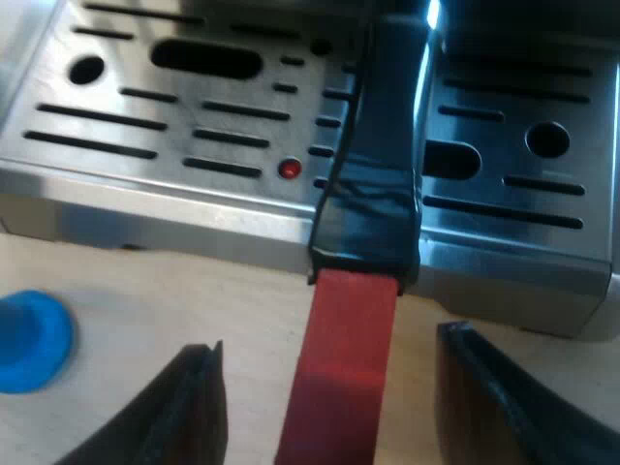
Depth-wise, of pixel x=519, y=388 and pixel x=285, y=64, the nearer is pixel x=519, y=388.
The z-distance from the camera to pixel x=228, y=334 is 298 mm.
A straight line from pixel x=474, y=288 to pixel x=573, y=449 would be 191 mm long.
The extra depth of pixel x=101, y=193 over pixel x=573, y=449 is 197 mm.
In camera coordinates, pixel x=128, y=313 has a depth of 304 mm.
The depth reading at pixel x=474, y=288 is 259 mm.
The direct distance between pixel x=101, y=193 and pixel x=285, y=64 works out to 107 mm.
